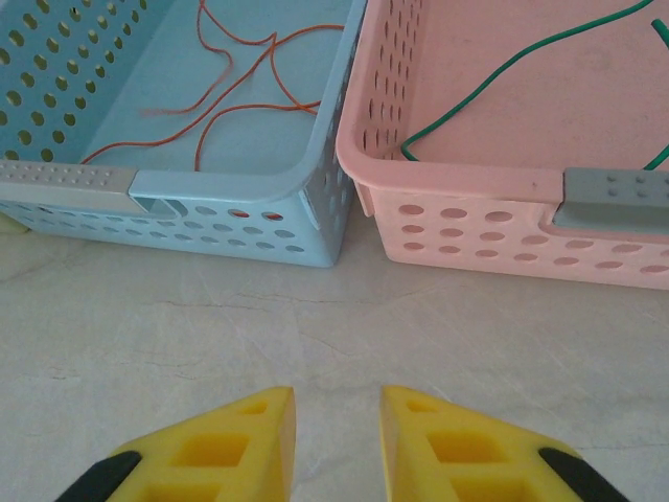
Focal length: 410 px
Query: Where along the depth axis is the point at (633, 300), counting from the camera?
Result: 169 mm
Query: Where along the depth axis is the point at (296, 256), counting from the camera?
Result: 196 mm
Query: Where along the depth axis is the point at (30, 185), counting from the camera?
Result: 151 mm
